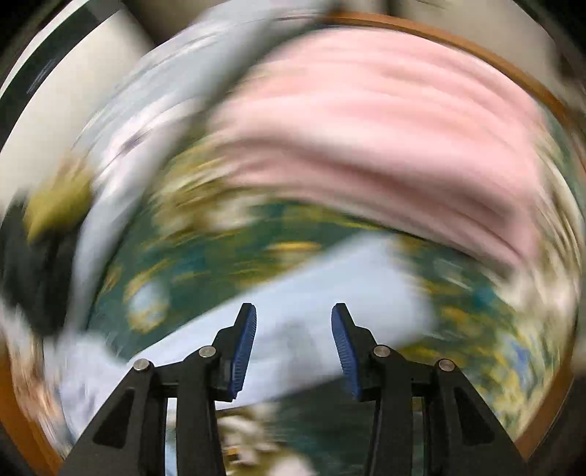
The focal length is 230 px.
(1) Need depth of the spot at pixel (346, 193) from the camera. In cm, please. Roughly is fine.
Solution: Close to 16 cm.
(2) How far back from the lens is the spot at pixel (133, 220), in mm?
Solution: Estimated at 261 mm.
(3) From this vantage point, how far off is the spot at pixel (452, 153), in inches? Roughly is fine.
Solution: 3 in from the camera.
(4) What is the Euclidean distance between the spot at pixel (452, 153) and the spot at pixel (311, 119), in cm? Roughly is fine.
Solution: Around 9 cm.
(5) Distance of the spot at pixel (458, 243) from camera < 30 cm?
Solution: yep
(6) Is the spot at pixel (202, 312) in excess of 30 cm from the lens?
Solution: nope
